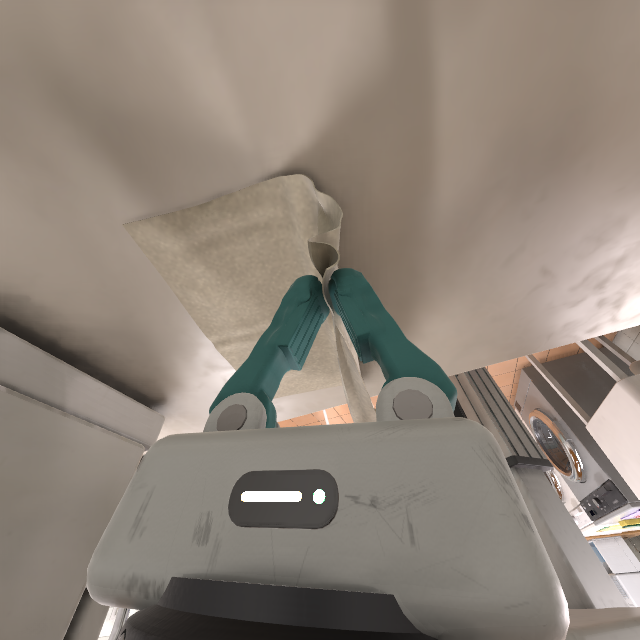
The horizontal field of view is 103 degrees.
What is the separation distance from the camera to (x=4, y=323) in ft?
0.782

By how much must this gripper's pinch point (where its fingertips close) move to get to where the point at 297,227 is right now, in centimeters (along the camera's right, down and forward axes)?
(-2.1, -5.5, 6.6)

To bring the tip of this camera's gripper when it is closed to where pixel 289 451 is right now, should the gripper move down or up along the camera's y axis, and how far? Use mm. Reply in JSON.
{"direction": "down", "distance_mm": 39}

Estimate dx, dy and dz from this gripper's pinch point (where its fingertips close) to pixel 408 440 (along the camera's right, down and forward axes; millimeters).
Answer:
(11, 35, -79)

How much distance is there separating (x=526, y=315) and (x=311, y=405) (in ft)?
0.947

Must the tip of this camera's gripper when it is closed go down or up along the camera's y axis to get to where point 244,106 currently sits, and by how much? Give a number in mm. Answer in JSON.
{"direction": "up", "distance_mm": 108}

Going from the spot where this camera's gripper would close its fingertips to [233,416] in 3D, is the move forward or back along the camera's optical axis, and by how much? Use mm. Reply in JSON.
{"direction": "back", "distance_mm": 49}

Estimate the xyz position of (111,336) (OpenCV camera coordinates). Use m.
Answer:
(-0.213, 0.017, 0.258)

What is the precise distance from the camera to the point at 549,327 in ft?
0.947

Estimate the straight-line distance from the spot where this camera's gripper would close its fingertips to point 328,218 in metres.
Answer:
0.057

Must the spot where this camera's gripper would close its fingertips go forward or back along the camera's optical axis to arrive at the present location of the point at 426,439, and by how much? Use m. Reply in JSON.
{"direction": "back", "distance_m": 0.079}

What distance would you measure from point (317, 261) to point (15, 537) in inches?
12.15

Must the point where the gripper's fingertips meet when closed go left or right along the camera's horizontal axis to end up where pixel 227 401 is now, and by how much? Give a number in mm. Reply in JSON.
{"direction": "left", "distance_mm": 33}

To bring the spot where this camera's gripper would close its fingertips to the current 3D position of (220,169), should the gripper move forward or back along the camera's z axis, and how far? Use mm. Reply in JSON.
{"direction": "forward", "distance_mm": 43}

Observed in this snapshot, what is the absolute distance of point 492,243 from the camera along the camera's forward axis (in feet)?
0.698

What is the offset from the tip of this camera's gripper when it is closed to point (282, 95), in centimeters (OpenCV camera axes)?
(-2.6, -11.3, 2.1)

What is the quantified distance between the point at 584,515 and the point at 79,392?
2.820 meters

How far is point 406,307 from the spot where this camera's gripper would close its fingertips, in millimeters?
157

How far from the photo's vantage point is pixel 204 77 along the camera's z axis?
136mm

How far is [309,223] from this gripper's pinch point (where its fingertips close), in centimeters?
8.5
